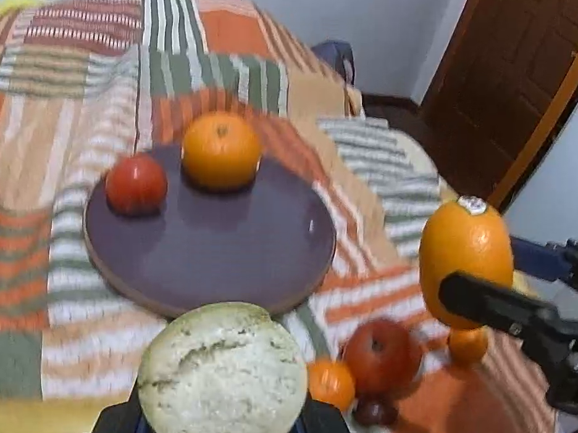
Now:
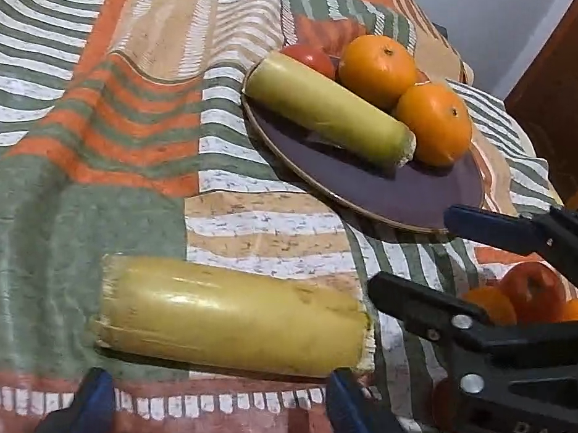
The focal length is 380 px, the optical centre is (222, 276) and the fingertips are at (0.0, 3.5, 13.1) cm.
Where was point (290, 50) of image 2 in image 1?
[129, 157]
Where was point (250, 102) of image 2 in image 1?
[88, 227]
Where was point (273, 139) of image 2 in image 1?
[107, 260]
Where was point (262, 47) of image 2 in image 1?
[109, 155]
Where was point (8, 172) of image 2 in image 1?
out of view
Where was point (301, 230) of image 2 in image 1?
[132, 344]
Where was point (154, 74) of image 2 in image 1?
[18, 207]
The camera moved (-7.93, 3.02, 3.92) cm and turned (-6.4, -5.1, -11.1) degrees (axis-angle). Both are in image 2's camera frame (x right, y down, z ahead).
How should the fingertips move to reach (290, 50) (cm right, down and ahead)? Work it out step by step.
In image 1: (129, 157)
Lens distortion: too large to triangulate
Depth by eye ≈ 22.6 cm
Right of the camera ≈ 4.7 cm
Down from the camera ≈ -15.6 cm
From the fingertips = (right, down, depth) - fingertips = (4.7, -15.6, 22.6) - (0.0, 3.5, 13.1) = (4.7, -19.1, 9.5) cm
Would the fingertips close on that exact spot? no
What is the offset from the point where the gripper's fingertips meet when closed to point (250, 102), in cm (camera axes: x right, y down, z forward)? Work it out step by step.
In image 1: (88, 227)
Lens distortion: too large to triangulate
Depth by eye ≈ 22.2 cm
Right of the camera ≈ 1.8 cm
Down from the camera ≈ -11.0 cm
From the fingertips = (right, down, depth) - fingertips = (1.8, -11.0, 22.2) - (0.0, 3.5, 13.1) = (1.8, -14.5, 9.1) cm
Would the fingertips close on that exact spot? no
